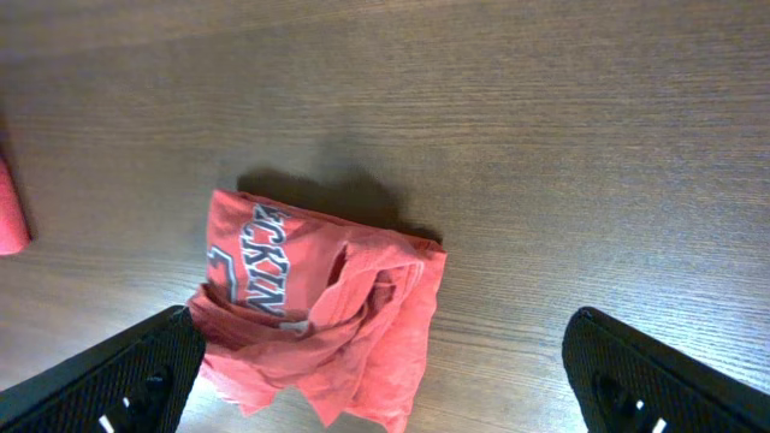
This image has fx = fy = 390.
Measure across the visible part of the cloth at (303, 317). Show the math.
Physical size ~ 20.2 cm
Opposite edges: (197, 293), (426, 345)
Size in the image = sqrt((426 - 197)**2 + (345 - 293)**2) = 235 px
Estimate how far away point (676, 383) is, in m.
0.063
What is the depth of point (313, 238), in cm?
30.4
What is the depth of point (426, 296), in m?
0.296
